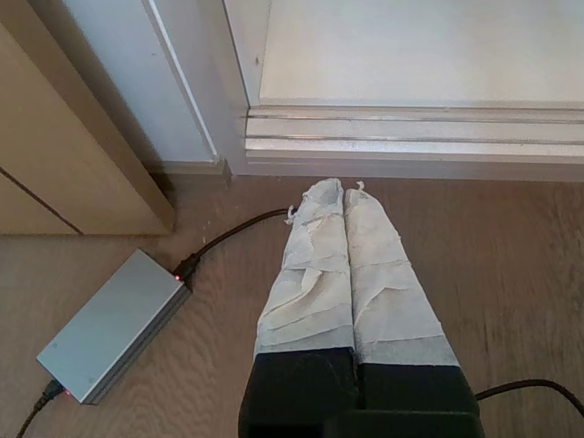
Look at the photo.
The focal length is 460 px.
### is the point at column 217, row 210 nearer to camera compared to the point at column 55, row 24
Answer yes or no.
No

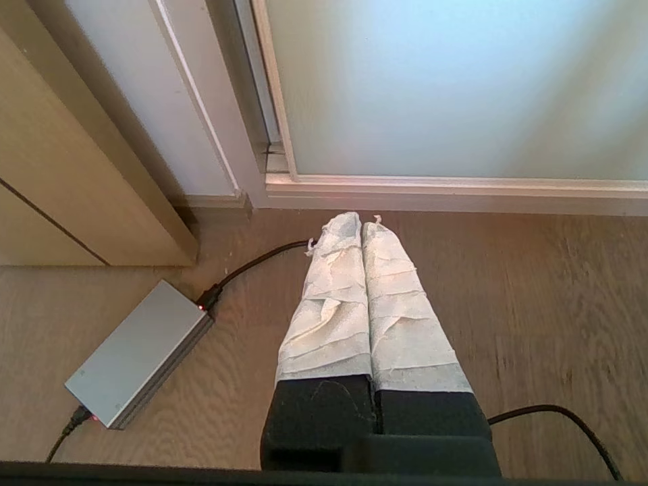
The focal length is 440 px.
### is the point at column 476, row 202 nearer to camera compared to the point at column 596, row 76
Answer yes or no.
No

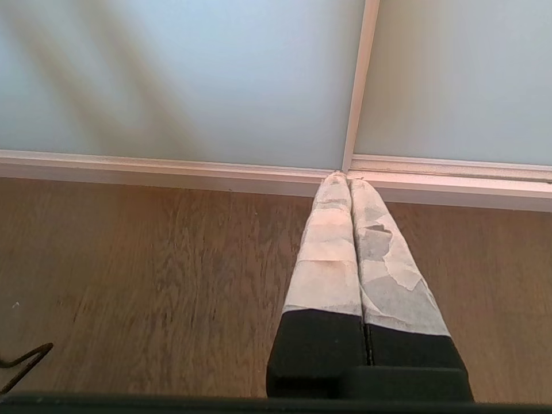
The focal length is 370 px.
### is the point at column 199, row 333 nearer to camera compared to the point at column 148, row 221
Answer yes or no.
Yes

